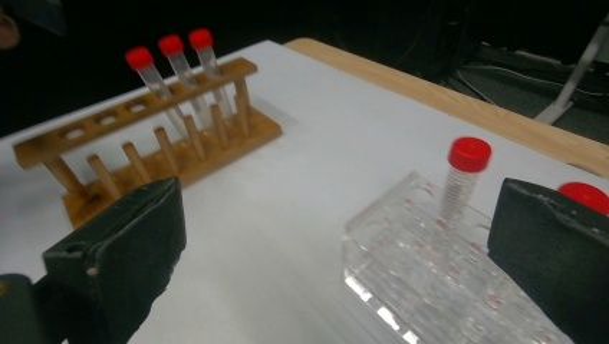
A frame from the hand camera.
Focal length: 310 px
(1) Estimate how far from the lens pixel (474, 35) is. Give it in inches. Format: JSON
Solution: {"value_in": 65}
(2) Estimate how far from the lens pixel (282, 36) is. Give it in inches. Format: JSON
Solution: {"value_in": 59}
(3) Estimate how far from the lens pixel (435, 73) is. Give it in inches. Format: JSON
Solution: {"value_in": 62}
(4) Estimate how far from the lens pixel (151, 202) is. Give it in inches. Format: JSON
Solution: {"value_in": 3}
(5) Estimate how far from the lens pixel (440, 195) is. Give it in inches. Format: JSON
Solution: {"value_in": 9}
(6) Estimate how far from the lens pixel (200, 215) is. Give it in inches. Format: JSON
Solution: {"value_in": 12}
